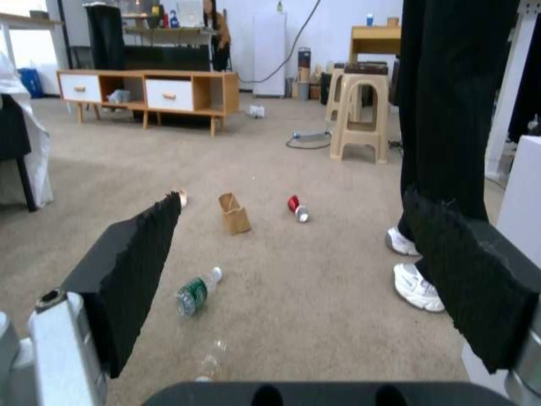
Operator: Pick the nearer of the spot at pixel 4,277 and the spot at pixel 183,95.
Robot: the spot at pixel 4,277
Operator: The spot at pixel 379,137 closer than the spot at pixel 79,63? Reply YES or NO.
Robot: YES
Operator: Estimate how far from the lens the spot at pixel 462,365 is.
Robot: 0.63 m
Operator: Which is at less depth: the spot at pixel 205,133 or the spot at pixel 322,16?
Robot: the spot at pixel 205,133
